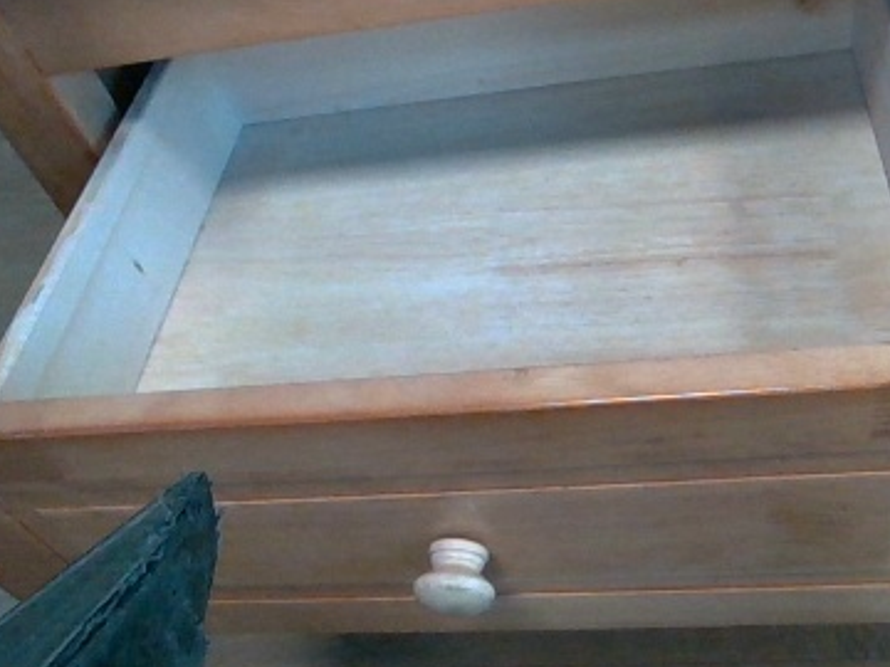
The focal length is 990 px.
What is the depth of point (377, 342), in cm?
42.7
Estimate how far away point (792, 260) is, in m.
0.410
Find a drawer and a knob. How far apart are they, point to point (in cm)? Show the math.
Drawer: pixel (621, 292), depth ≈ 41.9 cm
Knob: pixel (451, 589), depth ≈ 29.4 cm
Gap in the image plane ≈ 10.8 cm
Depth gap = 41.9 - 29.4 = 12.5 cm
Total distance = sqrt(gap in the image plane^2 + depth gap^2) = sqrt(10.8^2 + 12.5^2) = 16.5 cm
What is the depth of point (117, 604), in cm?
8.0
